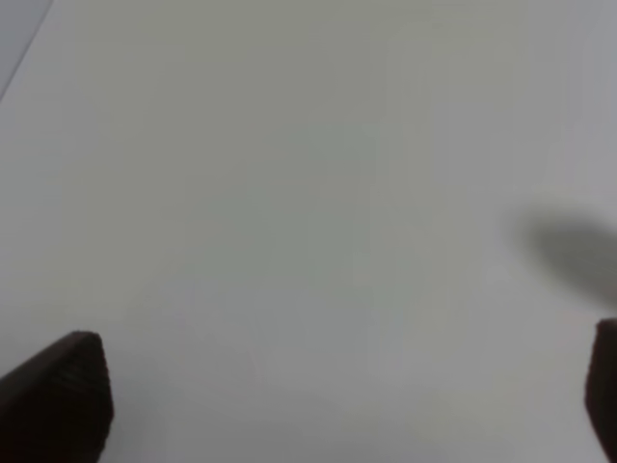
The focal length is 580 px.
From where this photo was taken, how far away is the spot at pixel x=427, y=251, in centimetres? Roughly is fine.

roughly 41 centimetres

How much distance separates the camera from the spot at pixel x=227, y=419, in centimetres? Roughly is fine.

roughly 33 centimetres

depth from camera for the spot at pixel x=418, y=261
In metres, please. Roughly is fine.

roughly 0.41 metres

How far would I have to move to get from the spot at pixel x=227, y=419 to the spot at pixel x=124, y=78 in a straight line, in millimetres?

roughly 319 millimetres

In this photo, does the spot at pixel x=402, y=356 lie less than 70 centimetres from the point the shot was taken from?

yes

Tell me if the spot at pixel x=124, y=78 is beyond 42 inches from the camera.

no

